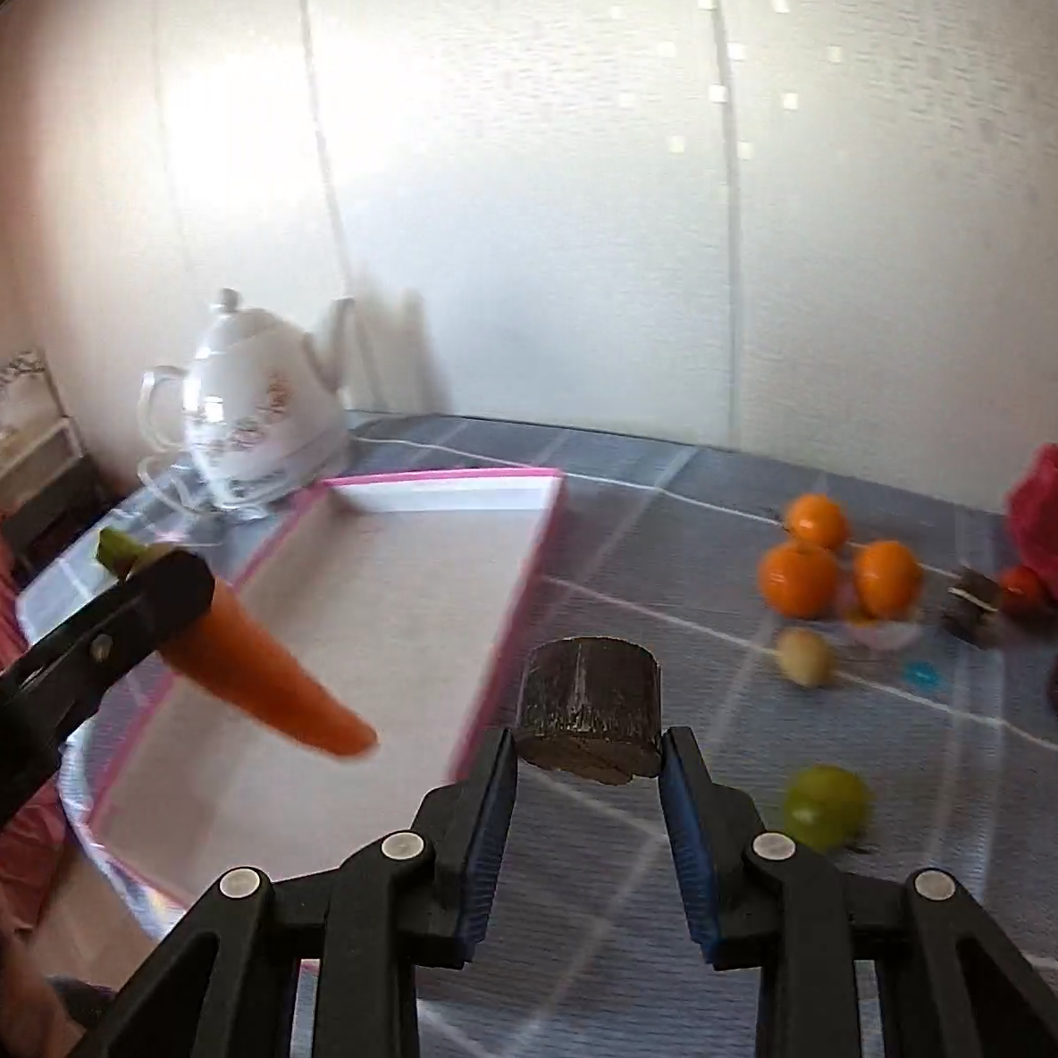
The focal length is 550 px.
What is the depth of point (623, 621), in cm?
27.9
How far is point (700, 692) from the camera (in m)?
0.241
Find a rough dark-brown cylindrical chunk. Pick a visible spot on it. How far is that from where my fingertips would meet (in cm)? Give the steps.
Where the fingertips would meet: at (590, 746), depth: about 12.9 cm
Rough dark-brown cylindrical chunk: at (588, 708), depth: about 11.3 cm
Forward = object depth - fingertip depth = 11.3 - 12.9 = -1.6 cm
Right of the fingertips: about -0.1 cm
Down from the fingertips: about -1.3 cm
Distance = sqrt(forward^2 + right^2 + down^2) = sqrt((-1.6)^2 + (-0.1)^2 + (-1.3)^2) = 2.1 cm
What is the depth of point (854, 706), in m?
0.223
